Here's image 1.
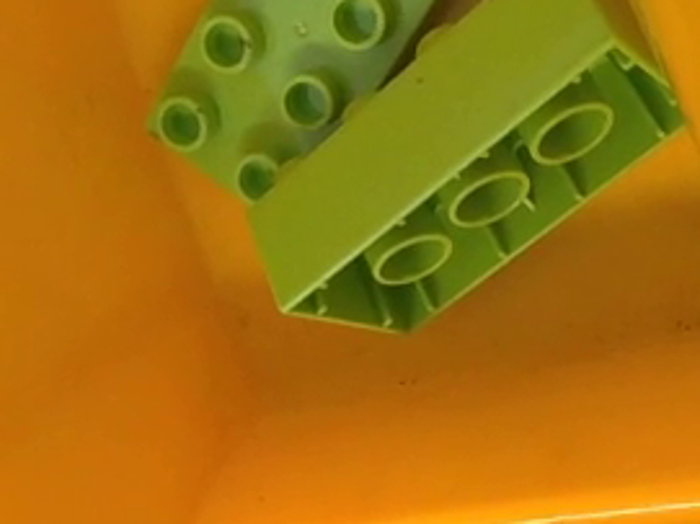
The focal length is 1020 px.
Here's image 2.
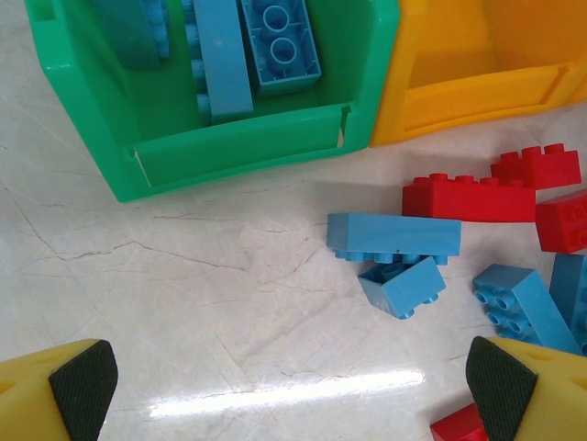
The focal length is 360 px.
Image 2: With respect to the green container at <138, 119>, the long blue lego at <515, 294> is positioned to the right in the frame.
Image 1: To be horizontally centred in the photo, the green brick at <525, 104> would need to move left.
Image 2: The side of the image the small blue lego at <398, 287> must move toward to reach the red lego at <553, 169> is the right.
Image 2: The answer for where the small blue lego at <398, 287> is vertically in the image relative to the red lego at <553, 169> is down.
